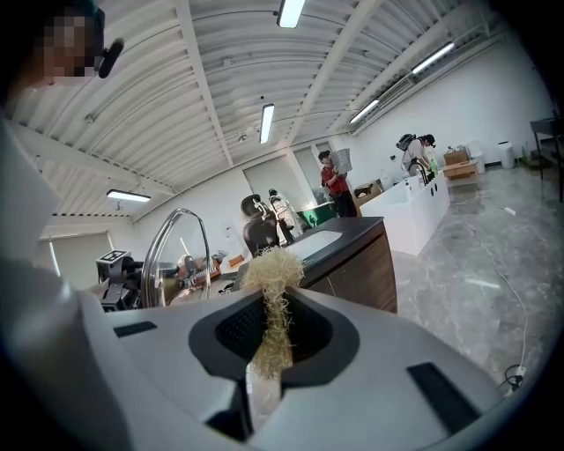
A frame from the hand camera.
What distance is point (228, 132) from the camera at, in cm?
241.1
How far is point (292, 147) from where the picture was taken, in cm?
422.0
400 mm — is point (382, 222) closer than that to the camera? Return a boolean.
false
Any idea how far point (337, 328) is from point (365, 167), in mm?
5948
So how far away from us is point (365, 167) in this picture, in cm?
447.2
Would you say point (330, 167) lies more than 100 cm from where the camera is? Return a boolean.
true
